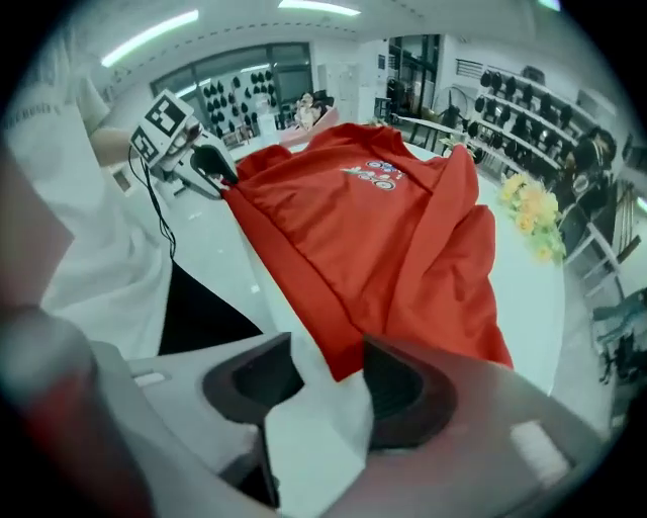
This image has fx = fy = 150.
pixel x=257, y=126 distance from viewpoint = 278 cm
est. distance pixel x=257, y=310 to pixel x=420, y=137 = 465 cm
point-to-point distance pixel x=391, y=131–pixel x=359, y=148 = 10 cm
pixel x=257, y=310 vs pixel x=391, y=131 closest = Pixel x=391, y=131
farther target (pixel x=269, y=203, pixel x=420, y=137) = Pixel x=420, y=137
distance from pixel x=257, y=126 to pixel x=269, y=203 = 424 cm
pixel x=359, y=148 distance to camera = 33 cm
